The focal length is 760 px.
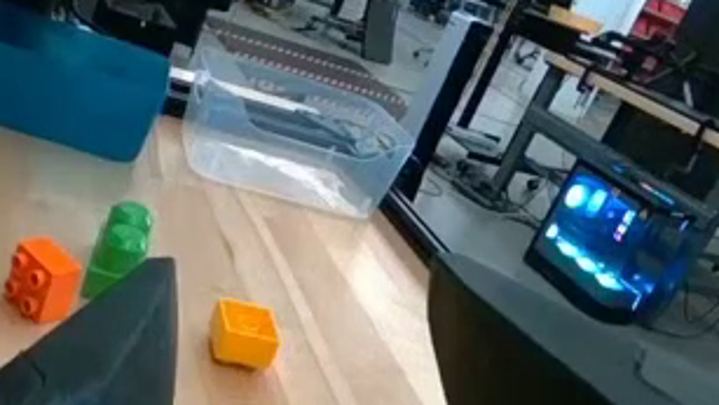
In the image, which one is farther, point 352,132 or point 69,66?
point 352,132

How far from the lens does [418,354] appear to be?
0.518 m

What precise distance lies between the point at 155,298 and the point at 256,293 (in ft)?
1.348

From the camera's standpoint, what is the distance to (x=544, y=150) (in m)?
4.553

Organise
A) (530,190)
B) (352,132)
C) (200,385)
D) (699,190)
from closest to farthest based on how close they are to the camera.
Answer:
(200,385), (352,132), (699,190), (530,190)

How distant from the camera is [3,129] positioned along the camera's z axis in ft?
1.832

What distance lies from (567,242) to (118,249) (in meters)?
3.463

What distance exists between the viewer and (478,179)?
4620mm

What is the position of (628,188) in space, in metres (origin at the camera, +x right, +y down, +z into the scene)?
(1.128, -0.067, 3.513)

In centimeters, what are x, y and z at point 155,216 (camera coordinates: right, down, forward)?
(-14.8, 1.0, 53.4)

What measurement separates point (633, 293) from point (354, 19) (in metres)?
2.542

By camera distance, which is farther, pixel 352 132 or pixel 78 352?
pixel 352 132

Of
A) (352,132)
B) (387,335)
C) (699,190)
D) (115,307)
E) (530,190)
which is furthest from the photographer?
(530,190)

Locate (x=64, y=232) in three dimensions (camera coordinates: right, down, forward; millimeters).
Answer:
(-186, 20, 458)

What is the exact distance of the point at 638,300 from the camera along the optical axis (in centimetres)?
346.9

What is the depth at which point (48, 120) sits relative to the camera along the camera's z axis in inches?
22.36

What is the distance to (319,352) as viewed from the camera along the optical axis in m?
0.465

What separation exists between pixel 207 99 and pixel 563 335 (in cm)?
57.0

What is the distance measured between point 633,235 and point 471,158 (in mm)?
1391

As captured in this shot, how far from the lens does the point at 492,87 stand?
510.4 cm

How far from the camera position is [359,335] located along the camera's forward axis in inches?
19.89

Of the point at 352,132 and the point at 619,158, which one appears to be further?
the point at 619,158
